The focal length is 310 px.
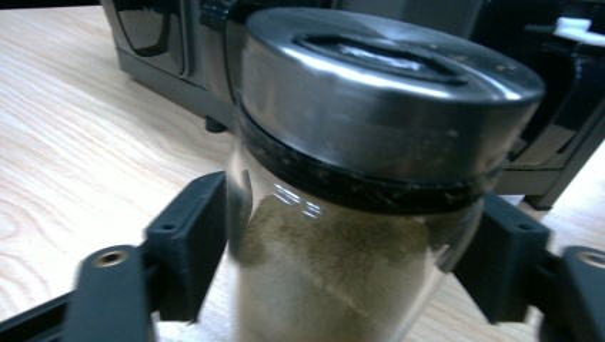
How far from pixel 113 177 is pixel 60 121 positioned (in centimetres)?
7.0

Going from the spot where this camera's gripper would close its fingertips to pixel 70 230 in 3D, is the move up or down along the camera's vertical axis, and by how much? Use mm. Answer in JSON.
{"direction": "down", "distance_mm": 20}

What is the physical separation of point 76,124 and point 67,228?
0.290 feet

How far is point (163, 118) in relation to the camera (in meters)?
0.22

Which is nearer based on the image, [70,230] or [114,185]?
[70,230]

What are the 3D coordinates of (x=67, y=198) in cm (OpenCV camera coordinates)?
(-11.1, 1.3, 14.6)

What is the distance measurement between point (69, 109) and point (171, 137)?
0.07 meters

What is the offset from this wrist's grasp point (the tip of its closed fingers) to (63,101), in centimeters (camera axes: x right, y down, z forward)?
(-17.6, -5.5, 10.3)

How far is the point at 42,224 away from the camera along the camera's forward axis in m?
0.13

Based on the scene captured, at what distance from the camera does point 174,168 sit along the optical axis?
0.588 ft

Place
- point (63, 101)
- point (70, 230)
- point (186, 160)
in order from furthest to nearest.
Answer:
point (63, 101) → point (186, 160) → point (70, 230)

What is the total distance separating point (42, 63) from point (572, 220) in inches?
16.54

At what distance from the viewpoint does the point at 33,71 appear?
249 mm

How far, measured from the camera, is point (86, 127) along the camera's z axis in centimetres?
19.3

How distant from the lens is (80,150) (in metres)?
0.17

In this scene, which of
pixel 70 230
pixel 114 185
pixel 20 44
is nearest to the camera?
pixel 70 230

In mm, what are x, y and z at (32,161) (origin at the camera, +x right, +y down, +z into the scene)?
(-140, -5, 160)

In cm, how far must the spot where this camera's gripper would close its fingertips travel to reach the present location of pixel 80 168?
13.5

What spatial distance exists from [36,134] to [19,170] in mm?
36

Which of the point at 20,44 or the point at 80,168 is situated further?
the point at 20,44

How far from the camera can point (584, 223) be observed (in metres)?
0.19

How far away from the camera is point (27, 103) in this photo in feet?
0.68

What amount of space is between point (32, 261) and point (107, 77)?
0.614ft

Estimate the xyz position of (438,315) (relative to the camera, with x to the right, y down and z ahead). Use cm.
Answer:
(5.9, 6.3, 13.3)

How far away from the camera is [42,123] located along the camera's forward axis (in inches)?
7.47
